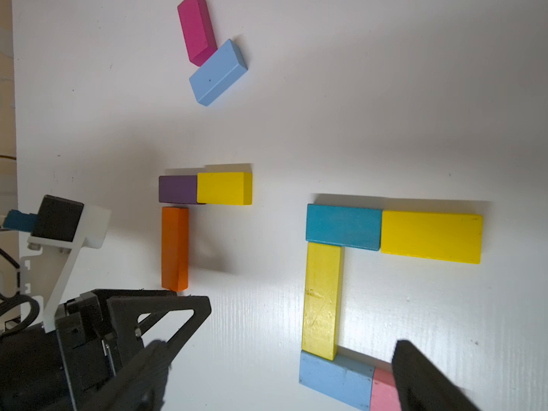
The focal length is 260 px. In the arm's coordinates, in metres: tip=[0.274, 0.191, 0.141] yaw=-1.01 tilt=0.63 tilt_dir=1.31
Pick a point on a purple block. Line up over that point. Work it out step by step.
Purple block: pixel (178, 189)
Spot straight below the gripper: (349, 277)
Gap right in the picture ~ -0.182 m
Gap up in the picture ~ 0.072 m
Picture right, in the arm's axes = (cos(yaw), sin(yaw)) = (cos(-1.01), sin(-1.01)) = (0.532, -0.847)
Picture up, in the arm's axes = (-sin(yaw), cos(yaw)) = (0.847, 0.532)
Move = gap right * picture right + gap up * picture up = -0.182 * (0.532, -0.847) + 0.072 * (0.847, 0.532) = (-0.036, 0.192) m
New position = tip + move = (0.274, 0.191) + (-0.036, 0.192) = (0.238, 0.383) m
Distance to move = sqrt((-0.036)**2 + 0.192**2) = 0.195 m
Lined up before moving (within 0.02 m)? 0.195 >= 0.02, so no
